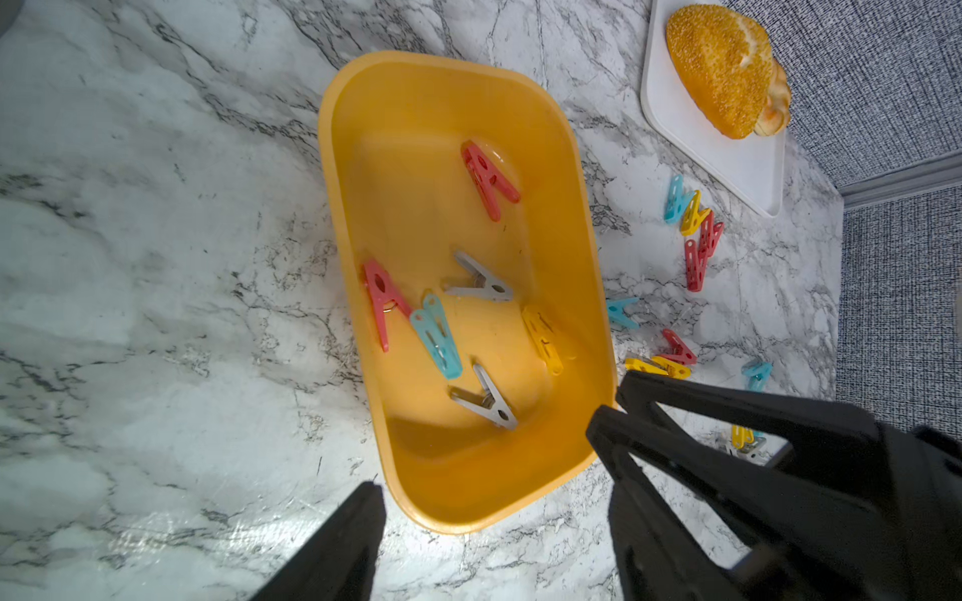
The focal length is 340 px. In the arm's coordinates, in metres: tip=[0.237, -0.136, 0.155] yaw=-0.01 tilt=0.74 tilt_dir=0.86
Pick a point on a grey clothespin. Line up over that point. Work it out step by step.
Grey clothespin: at (489, 289)
Where the gripper would land: (380, 404)
Gap right in the picture ≈ 0.076 m
Gap up in the picture ≈ 0.073 m
Picture right, in the arm's axes = (cos(yaw), sin(yaw)) = (cos(-0.01), sin(-0.01)) = (1.000, -0.010)
Picture up, in the arm's axes = (-sin(yaw), cos(yaw)) = (0.010, 1.000)
Move = gap right × picture right + gap up × picture up = 0.076 × (1.000, -0.010) + 0.073 × (0.010, 1.000) = (0.077, 0.072) m
New position = tip + move = (0.237, -0.136) + (0.077, 0.072) = (0.314, -0.064) m
Distance to move = √(0.077² + 0.072²) = 0.105 m
Lined up to begin with (within 0.02 m)? 0.105 ≥ 0.02, so no
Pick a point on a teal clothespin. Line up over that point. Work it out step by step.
Teal clothespin: at (429, 322)
Where the gripper would land: (380, 404)
Gap right in the picture ≈ 0.031 m
Gap up in the picture ≈ 0.049 m
Picture right, in the arm's axes = (cos(yaw), sin(yaw)) = (cos(-0.01), sin(-0.01)) = (1.000, -0.010)
Picture up, in the arm's axes = (-sin(yaw), cos(yaw)) = (0.010, 1.000)
Move = gap right × picture right + gap up × picture up = 0.031 × (1.000, -0.010) + 0.049 × (0.010, 1.000) = (0.031, 0.049) m
New position = tip + move = (0.237, -0.136) + (0.031, 0.049) = (0.268, -0.087) m
Distance to move = √(0.031² + 0.049²) = 0.058 m
Lined up to begin with (within 0.02 m)? 0.058 ≥ 0.02, so no
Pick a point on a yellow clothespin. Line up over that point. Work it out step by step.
Yellow clothespin: at (696, 216)
Where the gripper would land: (380, 404)
Gap right in the picture ≈ 0.341 m
Gap up in the picture ≈ 0.163 m
Picture right, in the arm's axes = (cos(yaw), sin(yaw)) = (cos(-0.01), sin(-0.01)) = (1.000, -0.010)
Picture up, in the arm's axes = (-sin(yaw), cos(yaw)) = (0.010, 1.000)
Move = gap right × picture right + gap up × picture up = 0.341 × (1.000, -0.010) + 0.163 × (0.010, 1.000) = (0.343, 0.160) m
New position = tip + move = (0.237, -0.136) + (0.343, 0.160) = (0.580, 0.024) m
Distance to move = √(0.343² + 0.160²) = 0.378 m
Lined up to begin with (within 0.02 m)? 0.378 ≥ 0.02, so no
